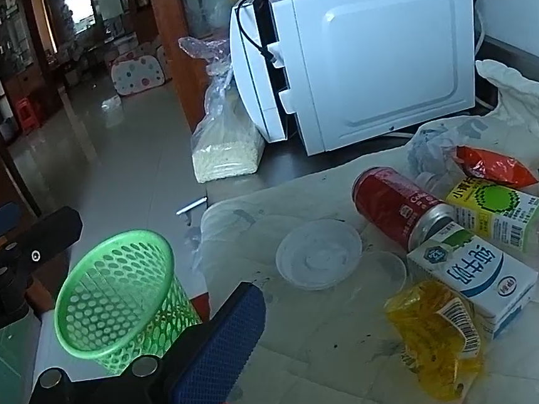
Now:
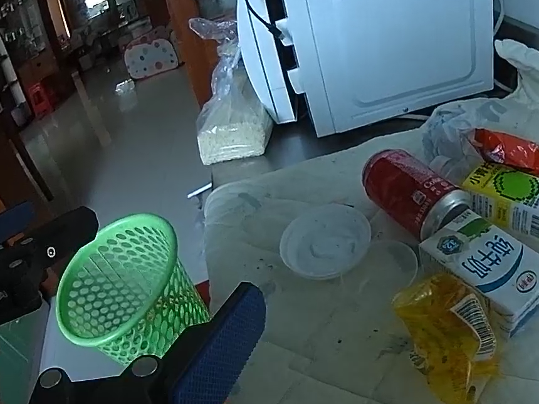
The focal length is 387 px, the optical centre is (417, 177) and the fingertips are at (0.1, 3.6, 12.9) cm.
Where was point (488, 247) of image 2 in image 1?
[471, 255]
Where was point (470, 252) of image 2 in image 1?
[454, 261]
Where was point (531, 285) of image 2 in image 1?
[512, 289]
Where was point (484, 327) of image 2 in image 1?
[469, 327]
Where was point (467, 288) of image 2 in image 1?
[452, 293]
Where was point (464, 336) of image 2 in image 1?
[451, 337]
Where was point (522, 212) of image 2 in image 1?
[502, 223]
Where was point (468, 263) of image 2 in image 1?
[453, 270]
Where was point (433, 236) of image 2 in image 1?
[420, 247]
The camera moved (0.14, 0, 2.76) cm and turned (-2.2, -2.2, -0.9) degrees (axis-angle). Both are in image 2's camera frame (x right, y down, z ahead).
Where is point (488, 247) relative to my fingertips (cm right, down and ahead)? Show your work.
Match in image 1: (471, 255)
Lens distortion: small
With the camera's turn undone = (471, 255) rotated by (2.2, 2.2, 0.9) degrees = (485, 241)
Disparity in y = 241 − 247 = -6 px, too small to triangulate
Depth by eye ≈ 32.4 cm
Right of the camera ≈ 6.1 cm
Down from the camera ≈ 6.0 cm
From the fingertips = (right, down, depth) − fingertips = (6.1, 6.0, 32.4) − (0.1, 3.6, 12.9) = (6.0, 2.4, 19.5) cm
Between the fingers? no
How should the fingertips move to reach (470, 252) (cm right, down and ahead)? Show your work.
Match in image 1: (454, 261)
Lens distortion: small
With the camera's turn undone = (454, 261) rotated by (2.2, 2.2, 0.9) degrees = (468, 247)
Disparity in y = 247 − 252 = -5 px, too small to triangulate
Depth by eye ≈ 32.2 cm
Right of the camera ≈ 4.5 cm
Down from the camera ≈ 6.4 cm
From the fingertips = (right, down, depth) − fingertips = (4.5, 6.4, 32.2) − (0.1, 3.6, 12.9) = (4.4, 2.8, 19.3) cm
Between the fingers? no
